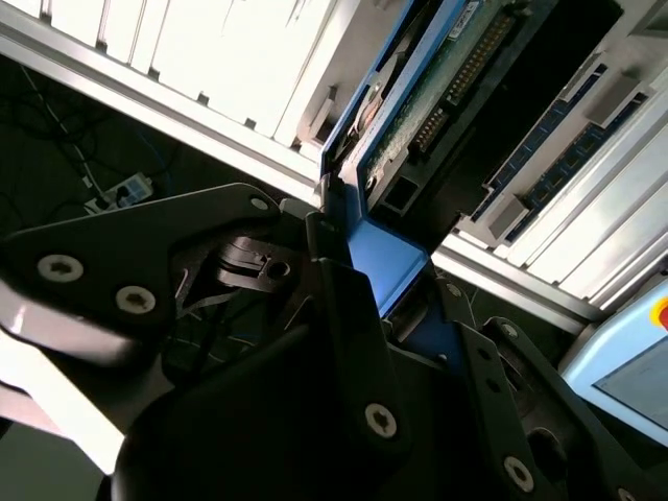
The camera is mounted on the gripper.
1. How far from the camera would you say the disk at x=413, y=125 is in millimeters? Reply in plain English.
It's 122 millimeters away.
2. distance from pixel x=551, y=139 to the disk at x=413, y=125 in millimeters? Reply in plain English.
It comes to 251 millimeters.
3. What's the z-distance of pixel x=660, y=233 from the camera in millimeters? Reply in plain English.
363 millimeters or so.
4. Tell me how far into the scene pixel x=24, y=360 sits, measured from the camera. (in millimeters) Reply in plain English.
Somewhere near 65 millimeters.
5. Is it pixel x=551, y=139 or pixel x=371, y=121 that's farther from the camera? Reply in plain English.
Pixel x=551, y=139, by depth.
6. Is pixel x=54, y=190 at less than 540 millimeters from the camera?
No
